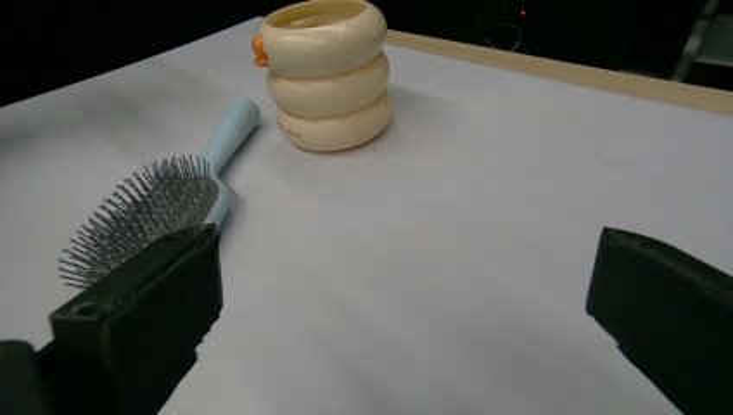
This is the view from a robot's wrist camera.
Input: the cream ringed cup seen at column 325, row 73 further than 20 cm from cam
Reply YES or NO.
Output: YES.
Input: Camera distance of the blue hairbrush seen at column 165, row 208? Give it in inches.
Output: 9.6 in.
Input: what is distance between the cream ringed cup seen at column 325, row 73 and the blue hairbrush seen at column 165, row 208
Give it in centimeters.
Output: 14.3 cm.
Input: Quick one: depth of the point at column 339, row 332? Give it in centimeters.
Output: 19.5 cm.
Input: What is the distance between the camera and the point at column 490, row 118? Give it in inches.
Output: 13.1 in.
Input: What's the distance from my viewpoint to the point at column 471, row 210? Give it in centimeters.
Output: 25.0 cm.
